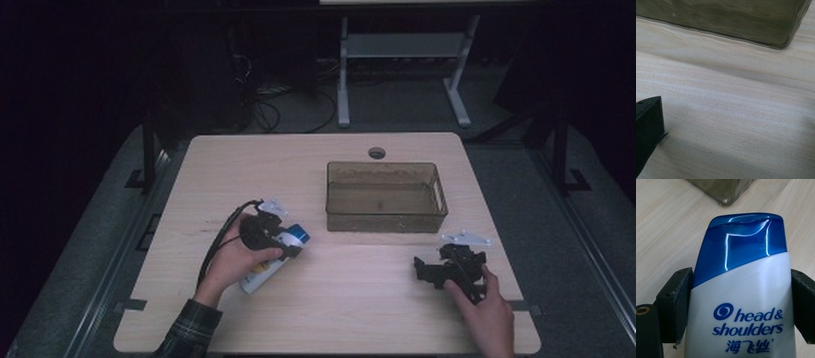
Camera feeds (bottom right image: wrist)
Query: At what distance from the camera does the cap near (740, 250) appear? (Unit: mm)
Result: 78 millimeters
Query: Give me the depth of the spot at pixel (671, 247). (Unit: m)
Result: 0.152 meters
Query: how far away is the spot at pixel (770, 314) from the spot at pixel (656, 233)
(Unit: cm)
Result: 13.1 centimeters
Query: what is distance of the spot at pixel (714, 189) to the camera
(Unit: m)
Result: 0.164 meters
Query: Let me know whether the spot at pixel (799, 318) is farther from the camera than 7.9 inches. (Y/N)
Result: N
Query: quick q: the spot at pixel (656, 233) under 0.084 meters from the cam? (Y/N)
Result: N
